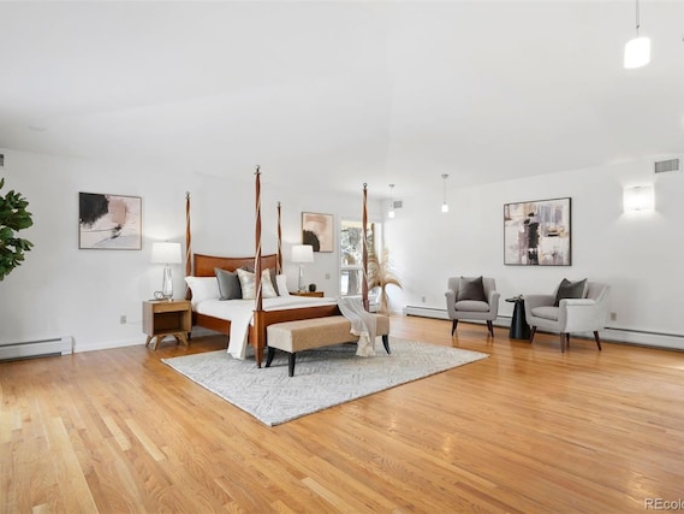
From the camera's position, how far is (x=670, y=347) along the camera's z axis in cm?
512

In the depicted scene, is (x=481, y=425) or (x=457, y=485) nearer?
(x=457, y=485)

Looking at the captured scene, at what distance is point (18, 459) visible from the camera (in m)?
2.27

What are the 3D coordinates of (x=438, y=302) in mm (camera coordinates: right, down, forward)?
(1863, 888, 7817)

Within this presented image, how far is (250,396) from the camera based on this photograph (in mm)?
3285

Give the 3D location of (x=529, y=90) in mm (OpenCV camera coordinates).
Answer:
(1522, -1346, 3281)

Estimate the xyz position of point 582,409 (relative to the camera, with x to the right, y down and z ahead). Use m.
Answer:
(1.79, 1.14, 3.02)

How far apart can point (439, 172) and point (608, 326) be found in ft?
10.6

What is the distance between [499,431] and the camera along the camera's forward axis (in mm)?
2652

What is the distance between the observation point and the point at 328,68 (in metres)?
2.87

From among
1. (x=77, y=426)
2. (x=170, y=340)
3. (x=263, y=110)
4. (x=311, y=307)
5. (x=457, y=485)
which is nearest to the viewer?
(x=457, y=485)

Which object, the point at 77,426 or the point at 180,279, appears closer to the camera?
the point at 77,426

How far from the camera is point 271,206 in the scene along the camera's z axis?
691 centimetres

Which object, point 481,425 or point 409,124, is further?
point 409,124

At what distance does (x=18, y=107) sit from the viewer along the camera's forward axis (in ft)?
11.3

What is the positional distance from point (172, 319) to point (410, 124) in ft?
13.3

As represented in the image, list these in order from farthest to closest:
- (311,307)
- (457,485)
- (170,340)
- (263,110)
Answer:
1. (170,340)
2. (311,307)
3. (263,110)
4. (457,485)

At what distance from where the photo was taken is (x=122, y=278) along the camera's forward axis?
211 inches

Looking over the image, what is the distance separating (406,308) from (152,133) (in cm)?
572

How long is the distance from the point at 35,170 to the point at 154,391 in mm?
3300

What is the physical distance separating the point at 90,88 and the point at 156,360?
9.56ft

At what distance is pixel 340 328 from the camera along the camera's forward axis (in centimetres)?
430

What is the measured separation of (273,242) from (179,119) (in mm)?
3339
